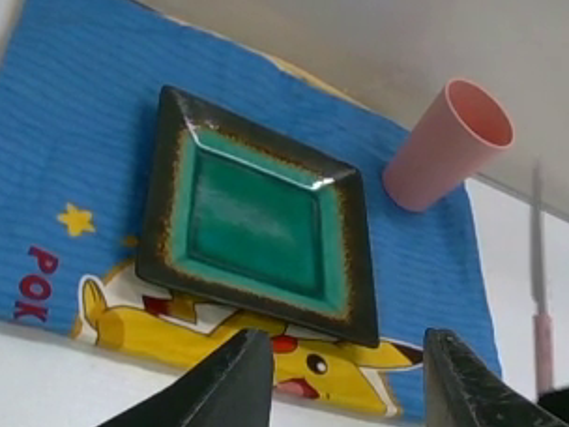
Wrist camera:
**Of the square green plate and the blue placemat, which is a longer way from the camera?**
the square green plate

**Determine the length of the pink cup.**
5.5 in

**Judging by the image, how wide do you think the pink cup is?**
2.8 in

